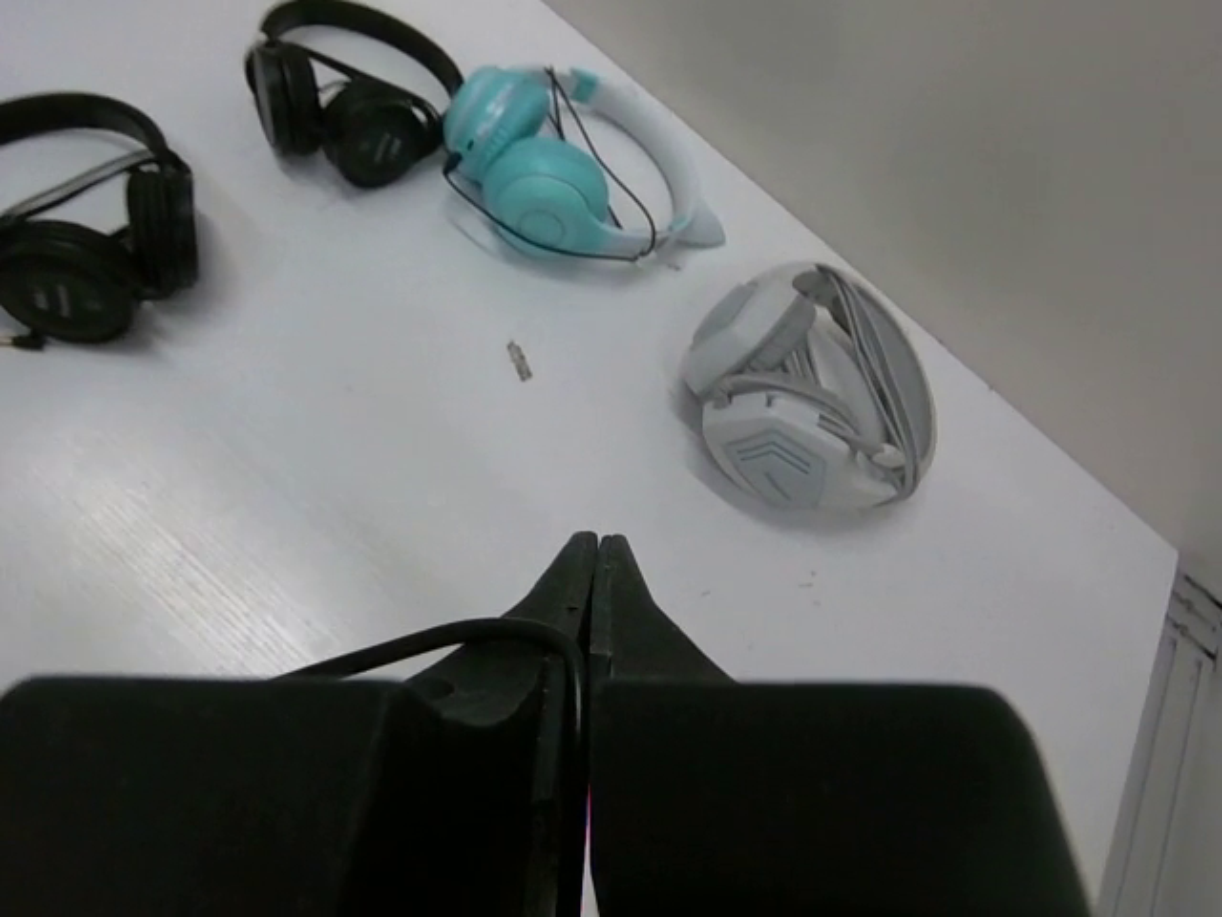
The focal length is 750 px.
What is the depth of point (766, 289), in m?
0.510
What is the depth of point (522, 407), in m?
0.512
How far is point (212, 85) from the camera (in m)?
0.528
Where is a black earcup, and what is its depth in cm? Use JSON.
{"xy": [375, 132], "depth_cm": 50.2}
